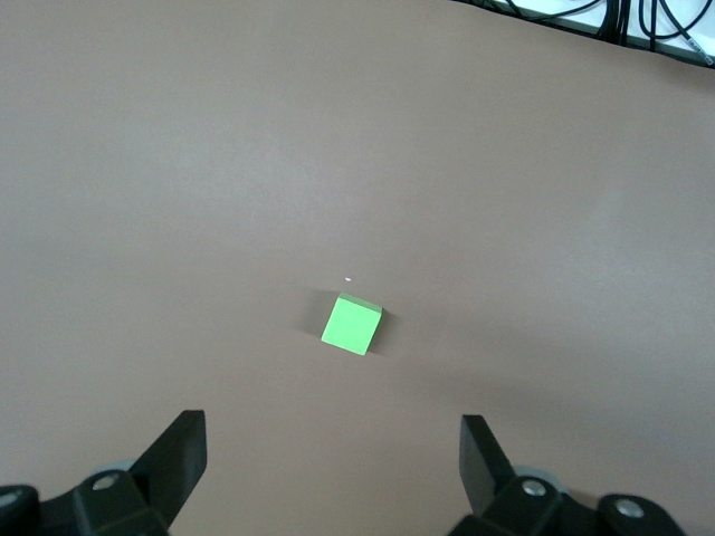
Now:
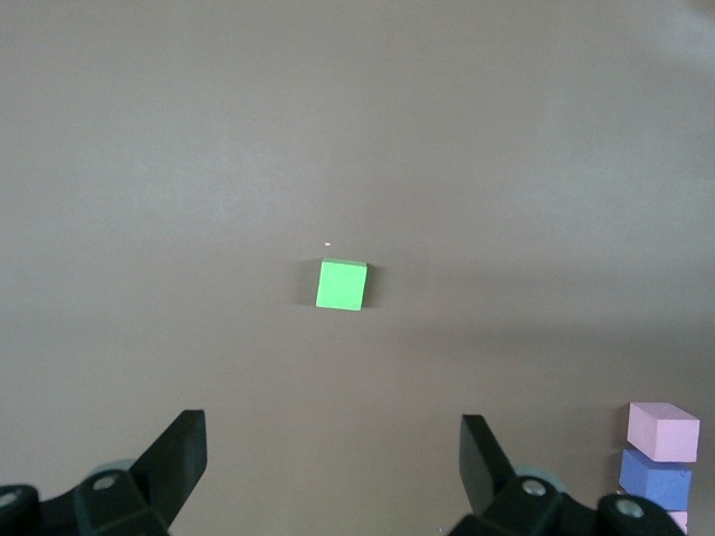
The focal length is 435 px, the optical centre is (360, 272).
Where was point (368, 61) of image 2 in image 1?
[432, 110]
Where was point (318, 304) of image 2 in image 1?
[324, 338]
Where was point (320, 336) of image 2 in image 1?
[317, 369]
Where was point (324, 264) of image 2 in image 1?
[339, 299]
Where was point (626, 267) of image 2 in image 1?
[648, 378]
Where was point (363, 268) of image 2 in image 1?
[377, 314]
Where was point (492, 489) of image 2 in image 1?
on the gripper
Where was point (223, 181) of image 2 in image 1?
[262, 192]
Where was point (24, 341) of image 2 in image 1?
[28, 299]
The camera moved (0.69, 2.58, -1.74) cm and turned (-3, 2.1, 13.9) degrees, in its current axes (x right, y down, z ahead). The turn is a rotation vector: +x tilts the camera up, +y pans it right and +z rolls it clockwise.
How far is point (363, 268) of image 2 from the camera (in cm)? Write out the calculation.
Match in image 1: (377, 314)
Lens distortion: small
With the camera's turn undone = (377, 314) rotated by (3, -2.1, -13.9) degrees = (368, 288)
Disparity in y = 288 − 268 = 20 px
Pixels from centre = 288 − 272 = 16 px
Depth = (focal length × move down − pixels from centre × move ahead) ÷ disparity = (435 × 2.58 − 16 × (-1.74)) ÷ 20 = (1122.3 − (-27.84)) ÷ 20 = 1150.14 ÷ 20 = 57.5 cm
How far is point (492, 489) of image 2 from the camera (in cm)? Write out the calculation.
Match in image 1: it moves with the camera, so can't triangulate
Depth by eye ≈ 11.4 cm
